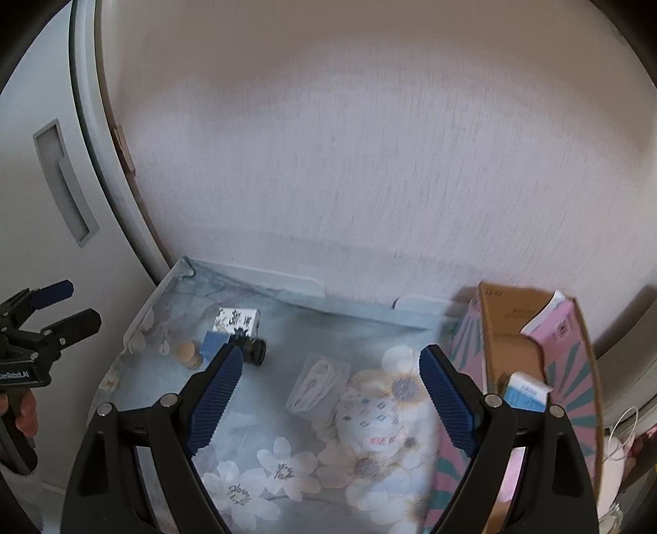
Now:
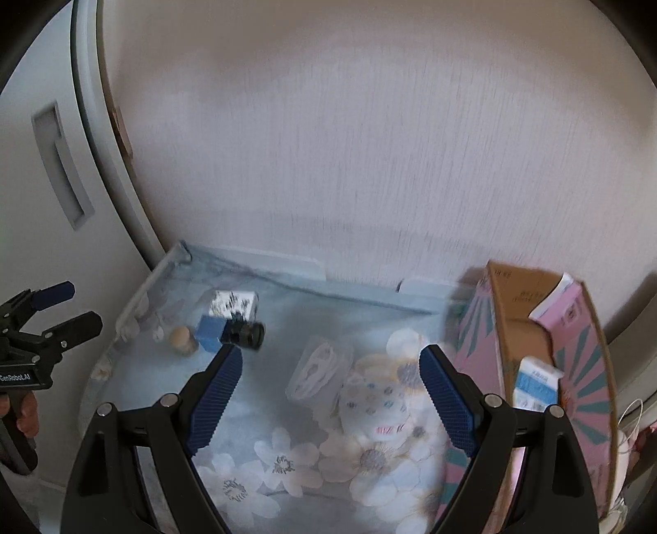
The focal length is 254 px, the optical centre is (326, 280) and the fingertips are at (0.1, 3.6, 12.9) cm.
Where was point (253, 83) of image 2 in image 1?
[252, 107]
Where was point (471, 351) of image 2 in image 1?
[462, 367]
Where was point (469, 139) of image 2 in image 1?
[463, 165]
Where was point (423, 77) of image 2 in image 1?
[418, 104]
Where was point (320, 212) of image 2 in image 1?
[318, 234]
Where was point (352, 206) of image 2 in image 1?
[349, 228]
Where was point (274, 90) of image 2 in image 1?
[272, 116]
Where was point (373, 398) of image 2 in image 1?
[367, 412]
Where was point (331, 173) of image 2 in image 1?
[328, 198]
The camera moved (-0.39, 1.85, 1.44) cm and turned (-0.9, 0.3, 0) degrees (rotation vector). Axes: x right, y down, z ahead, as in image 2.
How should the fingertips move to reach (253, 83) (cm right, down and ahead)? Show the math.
Match in image 1: (252, 107)
Lens distortion: too large to triangulate
Depth by eye ~ 18.1 cm
Right of the camera ~ -7.0 cm
Down from the camera ~ -18.9 cm
Offset = (right, down, depth) - fingertips = (-7.0, -18.9, 18.1) - (0.1, 3.6, 12.9) = (-7.1, -22.5, 5.2) cm
If I closed now, would that point be between the fingertips? no
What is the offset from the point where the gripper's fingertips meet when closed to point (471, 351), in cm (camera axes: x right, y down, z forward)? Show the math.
Match in image 1: (462, 367)
Lens distortion: too large to triangulate
Depth by eye ~ 23.3 cm
Right of the camera ~ 15.5 cm
Down from the camera ~ 7.6 cm
Offset = (right, down, depth) - fingertips = (15.5, 7.6, 23.3) - (0.1, 3.6, 12.9) = (15.4, 4.0, 10.4) cm
If I closed now, would that point be between the fingertips? no
